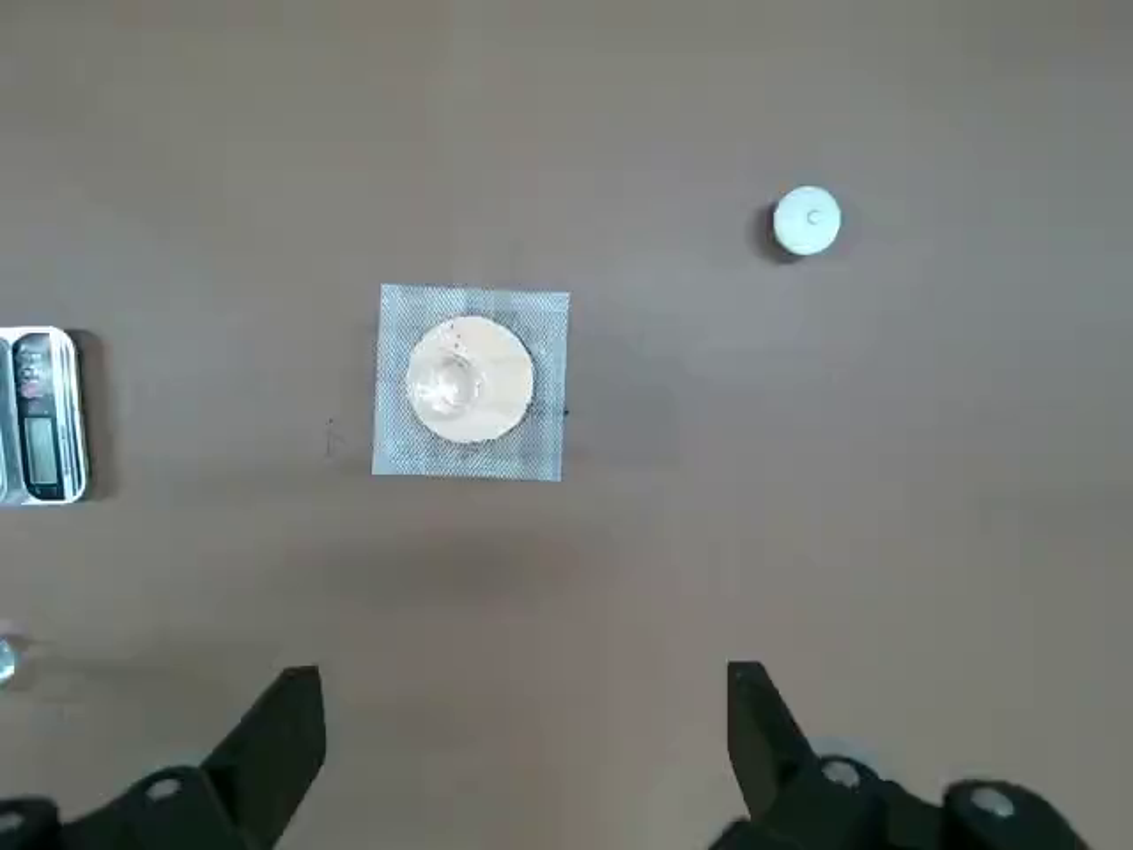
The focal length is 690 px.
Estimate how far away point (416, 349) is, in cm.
44.7
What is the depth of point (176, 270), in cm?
57.6
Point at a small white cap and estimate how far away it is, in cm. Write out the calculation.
Pixel: (808, 216)
Endpoints: (807, 186), (807, 254)
Size in pixels = 254 - 186 = 68 px
True size ≈ 5.2 cm
Distance = focal length × true size / size in pixels = 690 × 5.2 / 68 = 52.8 cm
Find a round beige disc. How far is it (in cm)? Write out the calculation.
Pixel: (470, 379)
Endpoints: (461, 317), (479, 441)
Size in pixels = √((479 - 461)² + (441 - 317)²) = 125 px
True size ≈ 8.2 cm
Distance = focal length × true size / size in pixels = 690 × 8.2 / 125 = 45.3 cm
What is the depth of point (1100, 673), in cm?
59.0
